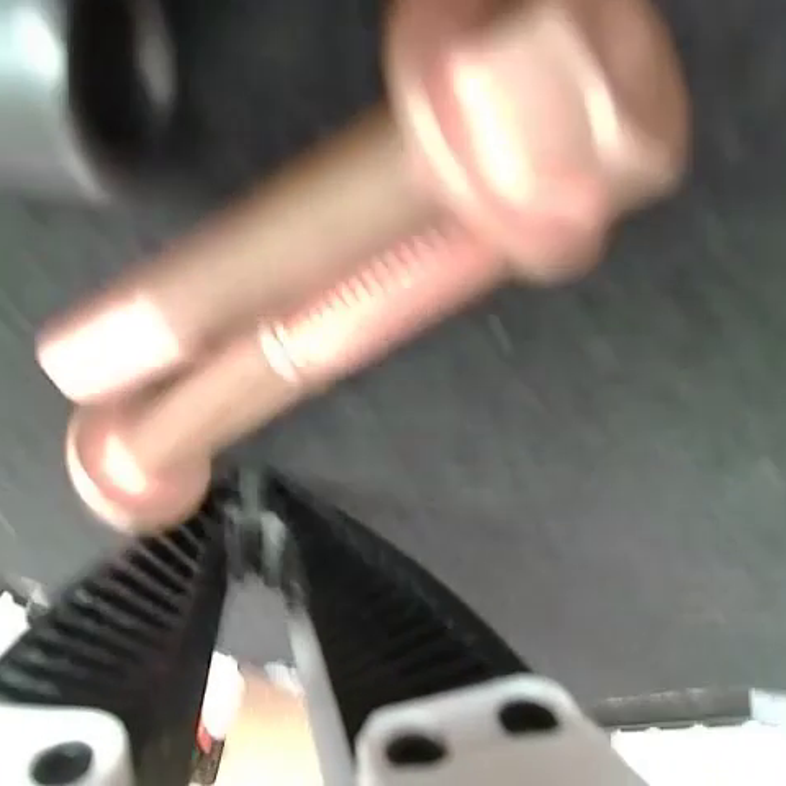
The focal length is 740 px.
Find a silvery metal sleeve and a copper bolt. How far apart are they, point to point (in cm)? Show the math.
Silvery metal sleeve: at (35, 97), depth ≈ 6.5 cm
Copper bolt: at (534, 123), depth ≈ 6.1 cm
Gap across the image ≈ 4.3 cm
Depth gap = 6.5 - 6.1 = 0.4 cm
Total distance = sqrt(gap across the image^2 + depth gap^2) = sqrt(4.3^2 + 0.4^2) = 4.3 cm
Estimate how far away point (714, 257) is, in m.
0.08
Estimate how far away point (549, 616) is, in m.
0.15
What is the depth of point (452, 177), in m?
0.07
